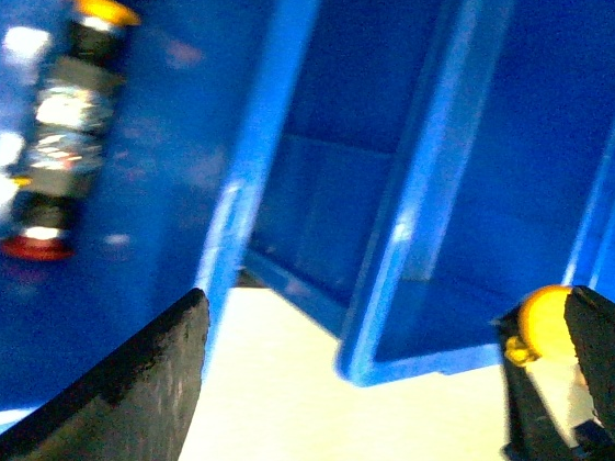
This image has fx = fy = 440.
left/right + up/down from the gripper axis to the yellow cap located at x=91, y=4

The alignment correction needed for the yellow cap located at x=91, y=4 in the gripper's own frame is 14.9 cm left and 4.4 cm up.

